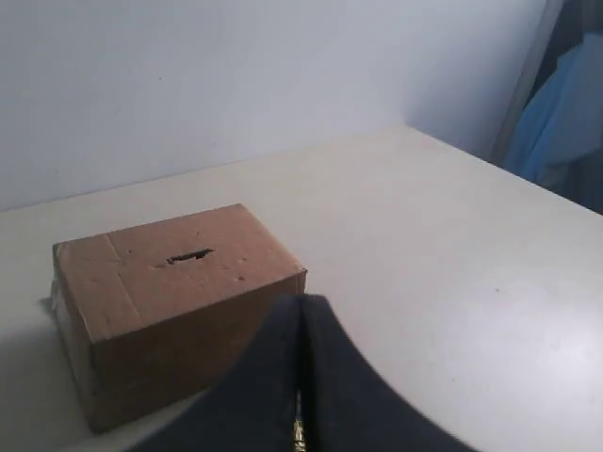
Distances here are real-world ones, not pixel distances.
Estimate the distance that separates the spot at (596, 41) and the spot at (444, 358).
106.9 centimetres
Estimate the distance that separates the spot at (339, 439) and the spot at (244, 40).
72.9 centimetres
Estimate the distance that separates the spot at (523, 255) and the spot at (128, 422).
57.8 centimetres
